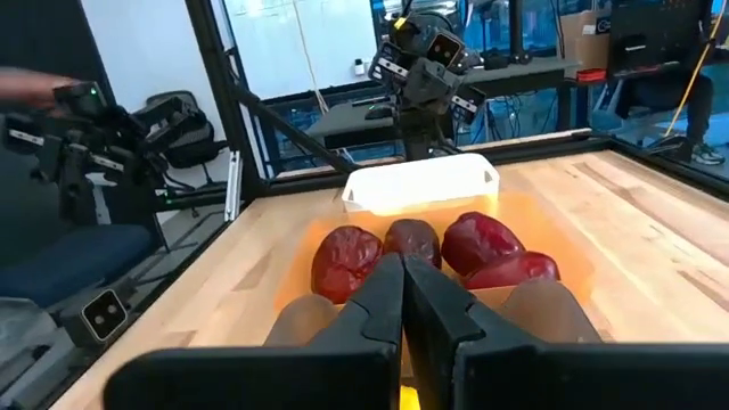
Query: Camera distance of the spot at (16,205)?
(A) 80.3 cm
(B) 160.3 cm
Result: (B) 160.3 cm
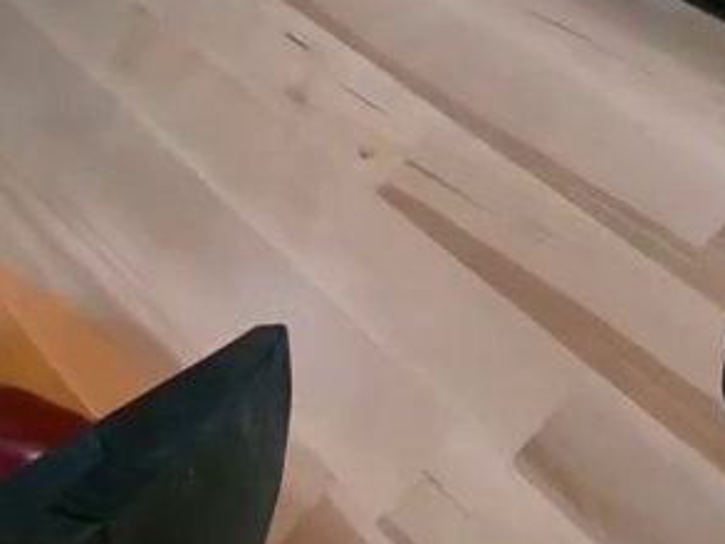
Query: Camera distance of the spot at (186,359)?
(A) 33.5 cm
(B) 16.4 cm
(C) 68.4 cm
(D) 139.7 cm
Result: (A) 33.5 cm
